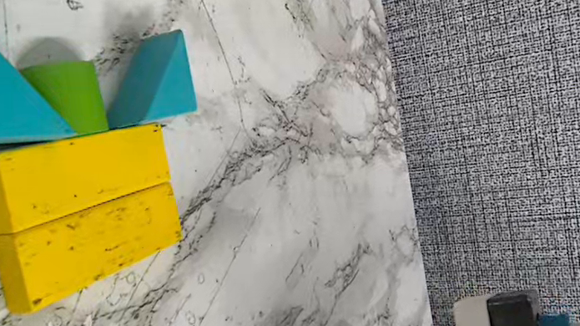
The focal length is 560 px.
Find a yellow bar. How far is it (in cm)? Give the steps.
Location: (84, 247)
Opposite edges: (0, 277), (180, 222)
Span in pixels = √((180 - 0)² + (277 - 222)²) = 188 px
Real span ≈ 8.7 cm
Distance = focal length · real span / span in pixels = 560 · 8.7 / 188 = 25.9 cm
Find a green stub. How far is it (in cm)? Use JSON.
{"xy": [68, 83], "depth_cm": 23.4}
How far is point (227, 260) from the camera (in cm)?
34.3
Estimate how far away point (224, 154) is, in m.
0.35
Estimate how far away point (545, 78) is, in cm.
63.4
